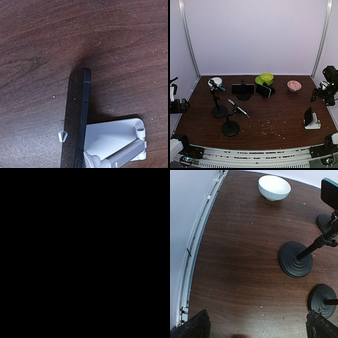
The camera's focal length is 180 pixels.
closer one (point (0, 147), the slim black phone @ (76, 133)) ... The slim black phone @ (76, 133)
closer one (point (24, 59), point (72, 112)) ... Point (72, 112)
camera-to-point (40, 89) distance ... 246 millimetres
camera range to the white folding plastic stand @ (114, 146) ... 239 millimetres
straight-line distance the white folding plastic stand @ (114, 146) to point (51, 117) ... 99 millimetres
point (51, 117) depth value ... 251 millimetres
